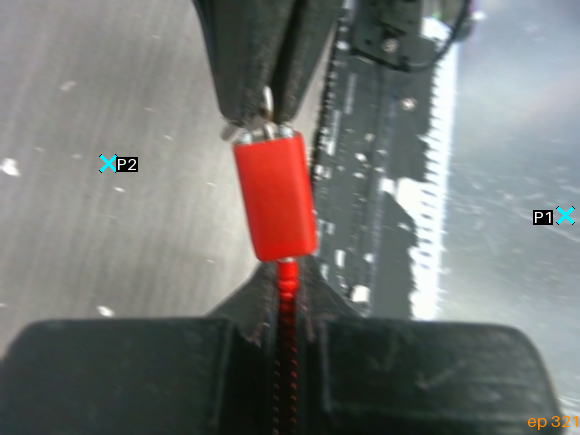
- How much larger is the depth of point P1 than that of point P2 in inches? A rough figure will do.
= 6
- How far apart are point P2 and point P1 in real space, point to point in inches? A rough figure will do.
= 17
